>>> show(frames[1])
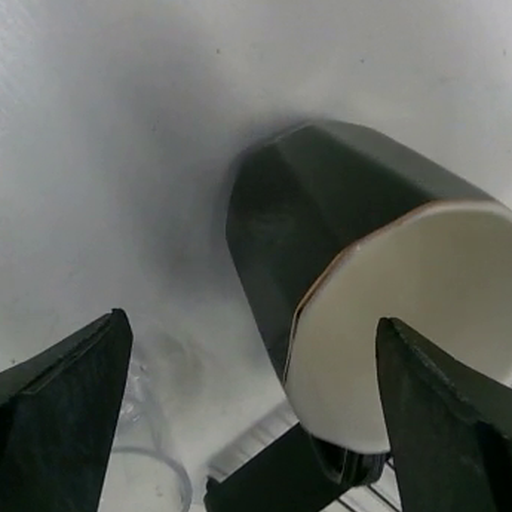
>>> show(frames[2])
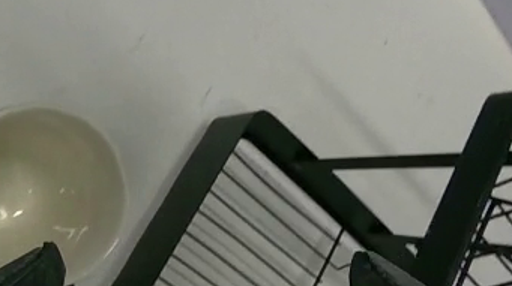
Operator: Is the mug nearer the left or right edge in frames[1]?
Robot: right
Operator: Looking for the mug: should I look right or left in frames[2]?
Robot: left
